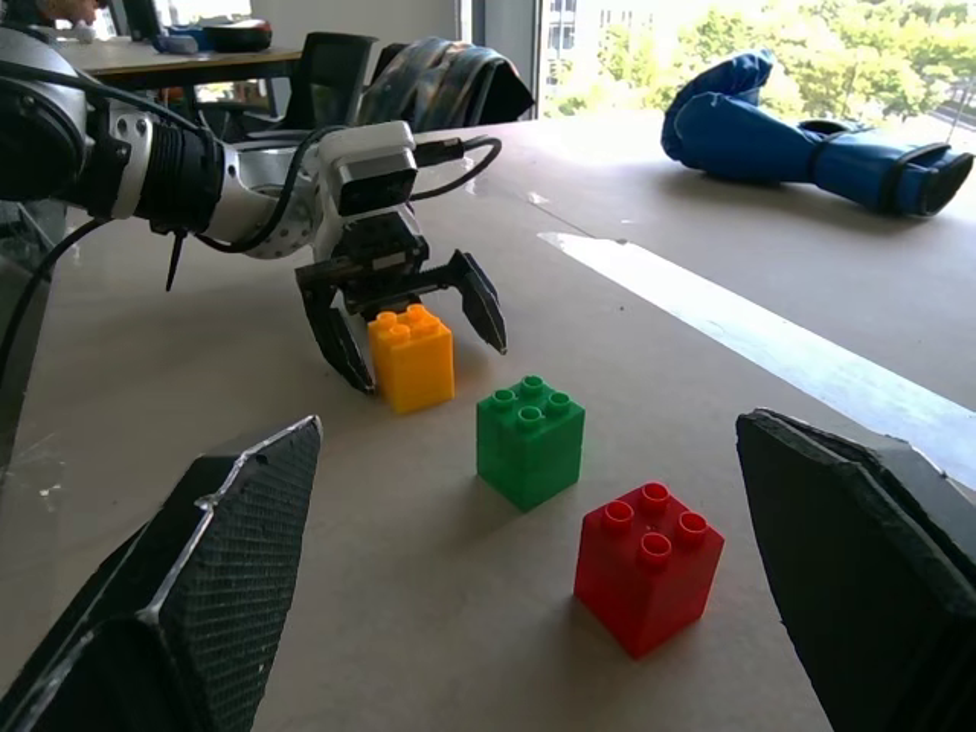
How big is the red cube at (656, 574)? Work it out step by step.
Physical span ≈ 4.7 cm
Edges: (597, 510), (696, 618)
Apparent span = sqrt((696 - 597)^2 + (618 - 510)^2) = 147 px
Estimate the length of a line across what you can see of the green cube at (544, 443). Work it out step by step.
Physical span ≈ 4.1 cm
Edges: (478, 443), (581, 443)
Apparent span = 581 - 478 = 103 px
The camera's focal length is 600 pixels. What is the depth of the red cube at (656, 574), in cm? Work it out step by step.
Depth = focal length * physical span / apparent span = 600 * 4.7 / 147 = 19.2 cm
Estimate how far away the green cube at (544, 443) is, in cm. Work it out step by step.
Depth = focal length * physical span / apparent span = 600 * 4.1 / 103 = 23.9 cm
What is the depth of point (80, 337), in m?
0.35
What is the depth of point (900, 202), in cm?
48.7
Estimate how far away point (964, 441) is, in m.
0.26
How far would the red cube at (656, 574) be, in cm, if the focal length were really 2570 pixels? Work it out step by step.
Depth = focal length * physical span / apparent span = 2570 * 4.7 / 147 = 82.2 cm
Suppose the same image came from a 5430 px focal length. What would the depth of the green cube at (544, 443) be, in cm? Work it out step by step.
Depth = focal length * physical span / apparent span = 5430 * 4.1 / 103 = 216.1 cm
